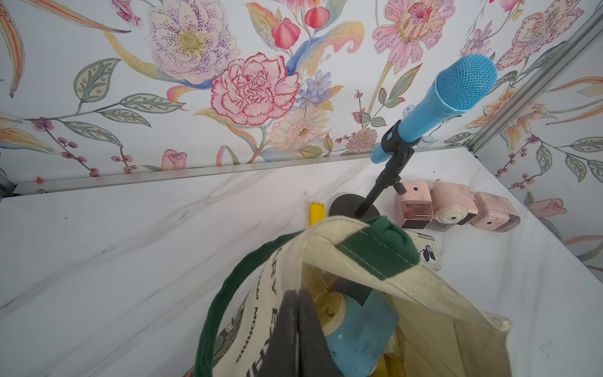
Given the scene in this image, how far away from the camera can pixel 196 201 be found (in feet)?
1.304

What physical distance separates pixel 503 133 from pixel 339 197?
0.626 meters

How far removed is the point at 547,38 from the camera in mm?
482

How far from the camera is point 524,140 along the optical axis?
0.619 metres

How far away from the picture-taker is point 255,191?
43.6 cm

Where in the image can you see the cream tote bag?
[434, 294]

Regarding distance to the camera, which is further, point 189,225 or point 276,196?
point 276,196

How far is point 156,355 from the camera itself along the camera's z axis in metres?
0.263

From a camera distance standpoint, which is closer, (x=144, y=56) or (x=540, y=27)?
(x=144, y=56)

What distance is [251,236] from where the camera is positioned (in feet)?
1.237

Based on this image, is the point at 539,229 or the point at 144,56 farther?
the point at 539,229

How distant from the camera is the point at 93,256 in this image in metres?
0.314

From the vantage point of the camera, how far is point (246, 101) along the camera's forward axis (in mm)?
379

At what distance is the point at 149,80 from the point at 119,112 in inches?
3.09

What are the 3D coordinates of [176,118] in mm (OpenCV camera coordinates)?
(-212, -106, 369)

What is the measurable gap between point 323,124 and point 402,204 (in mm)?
227

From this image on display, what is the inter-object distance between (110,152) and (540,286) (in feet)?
2.860

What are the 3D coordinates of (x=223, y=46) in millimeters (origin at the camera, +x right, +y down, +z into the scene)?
(-111, -188, 310)
